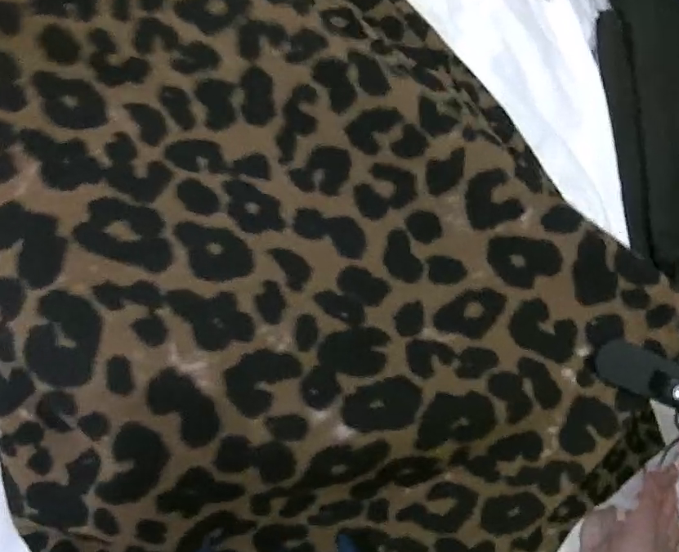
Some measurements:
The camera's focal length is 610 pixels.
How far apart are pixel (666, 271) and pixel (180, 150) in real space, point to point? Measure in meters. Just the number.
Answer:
0.318
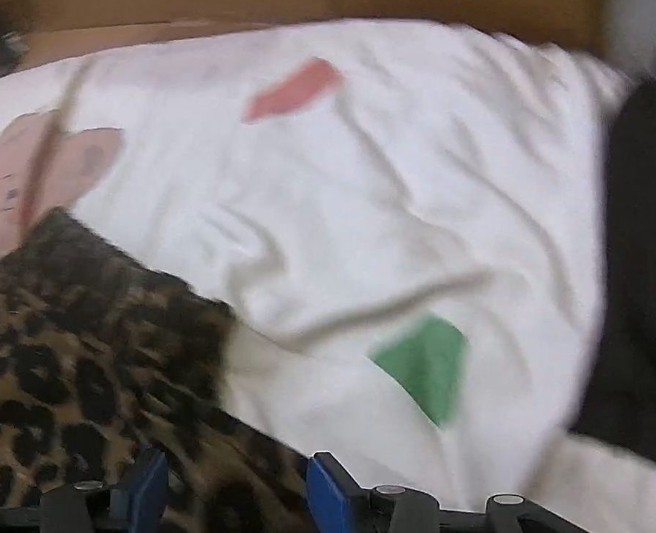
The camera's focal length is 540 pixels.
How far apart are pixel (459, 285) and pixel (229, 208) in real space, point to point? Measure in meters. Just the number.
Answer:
0.142
